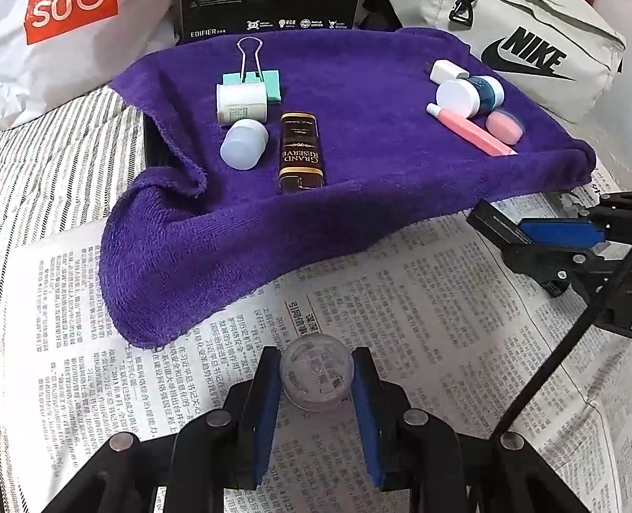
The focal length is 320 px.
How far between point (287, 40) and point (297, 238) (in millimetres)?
213

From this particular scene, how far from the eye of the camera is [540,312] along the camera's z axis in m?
0.150

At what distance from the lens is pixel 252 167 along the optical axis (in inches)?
6.91

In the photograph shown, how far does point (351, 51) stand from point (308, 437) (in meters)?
0.314

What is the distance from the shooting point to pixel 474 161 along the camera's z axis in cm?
15.4

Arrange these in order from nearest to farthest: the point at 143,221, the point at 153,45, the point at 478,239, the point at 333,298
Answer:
the point at 143,221 → the point at 333,298 → the point at 478,239 → the point at 153,45

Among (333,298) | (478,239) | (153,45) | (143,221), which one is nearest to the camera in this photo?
(143,221)

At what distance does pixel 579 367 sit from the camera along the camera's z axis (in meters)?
0.130

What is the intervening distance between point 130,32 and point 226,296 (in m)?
0.276

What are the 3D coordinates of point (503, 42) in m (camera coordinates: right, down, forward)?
(0.225, -0.263, 0.277)

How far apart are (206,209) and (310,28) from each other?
1.019ft

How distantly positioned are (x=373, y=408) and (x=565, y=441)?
0.120 m

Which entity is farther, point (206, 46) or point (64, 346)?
point (206, 46)

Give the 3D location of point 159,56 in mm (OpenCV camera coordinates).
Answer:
(-125, -164, 203)

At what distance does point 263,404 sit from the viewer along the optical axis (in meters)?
0.084

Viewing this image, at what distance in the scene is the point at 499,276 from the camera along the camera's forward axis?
0.161 metres

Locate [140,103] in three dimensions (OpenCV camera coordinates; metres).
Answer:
(-0.103, -0.092, 0.155)

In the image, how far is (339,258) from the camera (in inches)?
6.09

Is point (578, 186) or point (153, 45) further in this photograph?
point (153, 45)

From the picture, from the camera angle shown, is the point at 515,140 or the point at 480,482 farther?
the point at 515,140

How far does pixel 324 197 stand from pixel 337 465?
0.343 ft

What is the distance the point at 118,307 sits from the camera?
0.110 meters

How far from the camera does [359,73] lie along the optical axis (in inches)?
10.41
